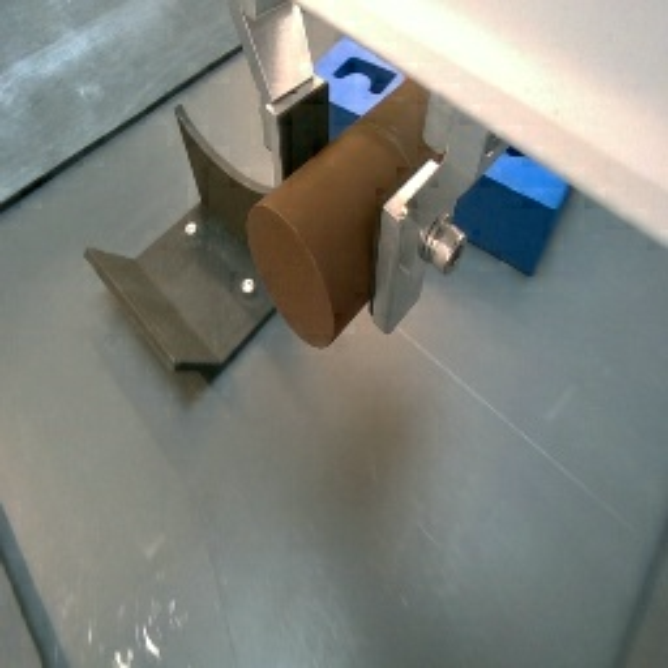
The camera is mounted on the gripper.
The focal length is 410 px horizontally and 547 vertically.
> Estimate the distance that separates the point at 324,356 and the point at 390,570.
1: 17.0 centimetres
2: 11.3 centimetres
2
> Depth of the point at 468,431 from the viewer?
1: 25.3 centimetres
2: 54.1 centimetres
1
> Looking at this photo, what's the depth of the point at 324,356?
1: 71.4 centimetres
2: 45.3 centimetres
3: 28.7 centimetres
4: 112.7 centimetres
3
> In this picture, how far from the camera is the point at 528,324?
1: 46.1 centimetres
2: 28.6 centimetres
2
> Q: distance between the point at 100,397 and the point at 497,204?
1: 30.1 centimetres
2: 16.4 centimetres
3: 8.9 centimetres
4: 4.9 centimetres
1
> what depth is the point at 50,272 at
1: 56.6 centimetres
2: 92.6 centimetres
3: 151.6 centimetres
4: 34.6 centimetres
4
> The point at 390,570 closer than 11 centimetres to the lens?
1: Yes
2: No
2
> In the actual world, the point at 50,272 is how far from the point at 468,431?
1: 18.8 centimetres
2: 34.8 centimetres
2
